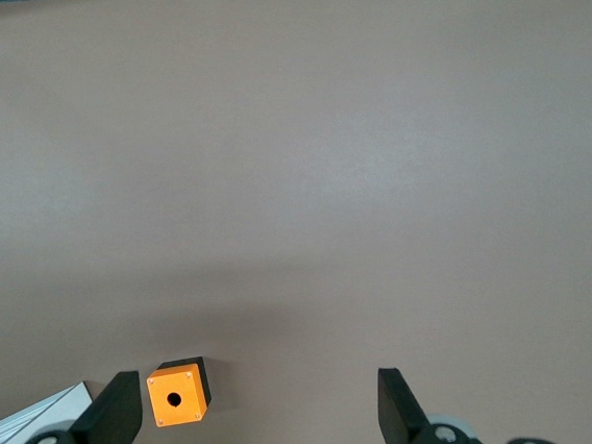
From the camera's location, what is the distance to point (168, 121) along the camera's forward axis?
2.094 ft

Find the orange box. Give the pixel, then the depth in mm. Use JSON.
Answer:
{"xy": [179, 392], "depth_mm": 593}

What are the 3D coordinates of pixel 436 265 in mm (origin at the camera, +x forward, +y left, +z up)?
(630, -218, -68)

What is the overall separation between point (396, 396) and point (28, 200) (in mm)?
716

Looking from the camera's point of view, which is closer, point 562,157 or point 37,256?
point 562,157

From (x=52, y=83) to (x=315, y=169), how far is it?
44.8 centimetres

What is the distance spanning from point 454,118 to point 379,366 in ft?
1.323

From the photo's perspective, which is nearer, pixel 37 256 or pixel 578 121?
pixel 578 121

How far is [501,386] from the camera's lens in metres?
0.634

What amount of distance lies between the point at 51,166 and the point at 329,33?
1.621ft

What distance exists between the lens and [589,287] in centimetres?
62.2

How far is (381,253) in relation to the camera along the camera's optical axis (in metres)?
0.633

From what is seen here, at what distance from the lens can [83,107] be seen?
0.643 meters

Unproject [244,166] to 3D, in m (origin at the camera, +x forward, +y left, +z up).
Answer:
(0.636, 0.081, 0.088)

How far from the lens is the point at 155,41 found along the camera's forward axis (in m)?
0.633

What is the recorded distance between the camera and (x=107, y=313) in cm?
65.6

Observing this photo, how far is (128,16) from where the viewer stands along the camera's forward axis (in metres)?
0.633

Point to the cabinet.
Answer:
(23, 416)
